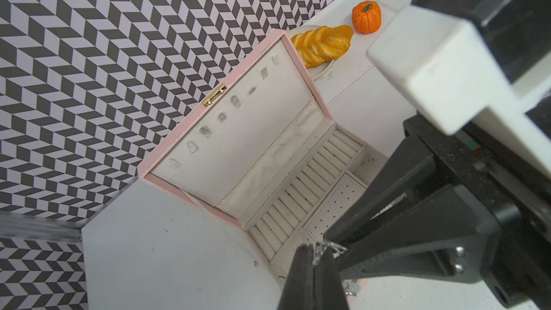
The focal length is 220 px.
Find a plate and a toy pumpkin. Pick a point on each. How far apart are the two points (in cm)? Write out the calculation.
Plate: at (316, 71), depth ≈ 55.9 cm
Toy pumpkin: at (367, 14), depth ≈ 53.6 cm
Gap across the image ≈ 17.2 cm
Depth gap = 55.9 − 53.6 = 2.3 cm
Distance = √(gap across the image² + depth gap²) = √(17.2² + 2.3²) = 17.4 cm
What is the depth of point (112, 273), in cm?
47.3
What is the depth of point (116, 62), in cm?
46.3
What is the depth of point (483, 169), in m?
0.101
